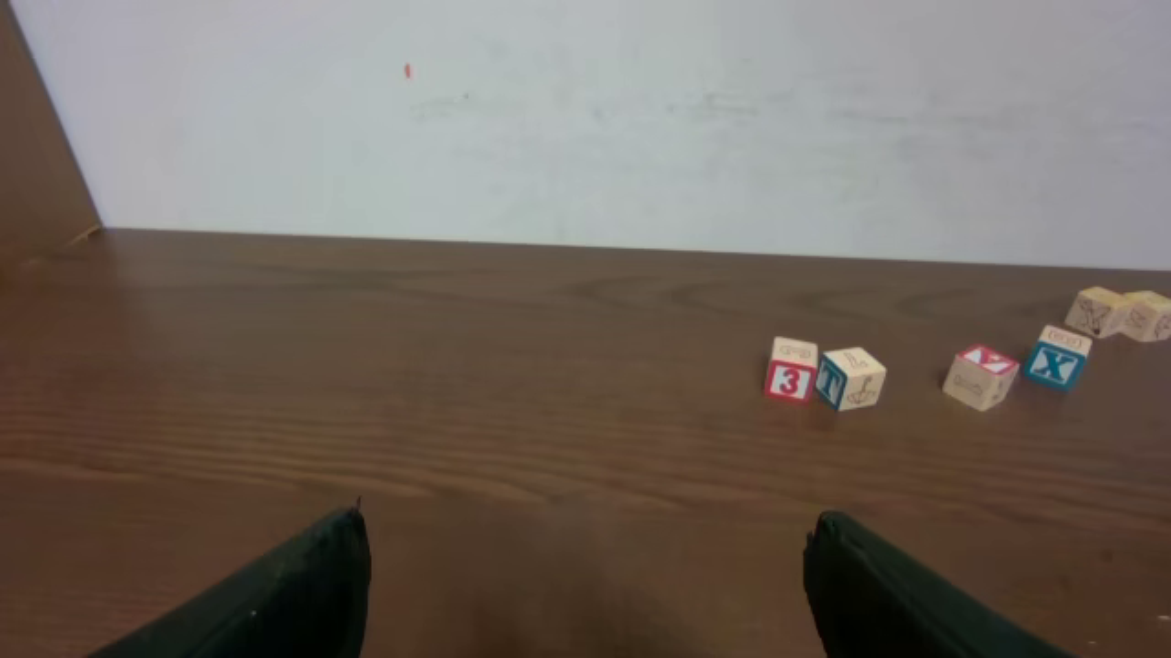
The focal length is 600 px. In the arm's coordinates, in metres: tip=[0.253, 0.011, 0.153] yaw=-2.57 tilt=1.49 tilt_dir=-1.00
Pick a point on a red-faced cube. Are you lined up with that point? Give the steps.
Red-faced cube: at (794, 353)
Spot straight below the gripper: below the picture
Error right in the picture ≈ 0.143 m
Error up in the picture ≈ 0.272 m
Picture right, in the arm's axes = (cos(yaw), sin(yaw)) = (cos(-2.57), sin(-2.57)) = (-0.841, -0.541)
Picture up, in the arm's axes = (-sin(yaw), cos(yaw)) = (0.541, -0.841)
Move = error right · picture right + error up · picture up = 0.143 · (-0.841, -0.541) + 0.272 · (0.541, -0.841) = (0.027, -0.306) m
Goal = tip + move = (0.253, 0.011) + (0.027, -0.306) = (0.280, -0.295) m
Length of the move = √(0.027² + (-0.306)²) = 0.307 m
Lined up (within 0.02 m)? 0.307 ≥ 0.02, so no
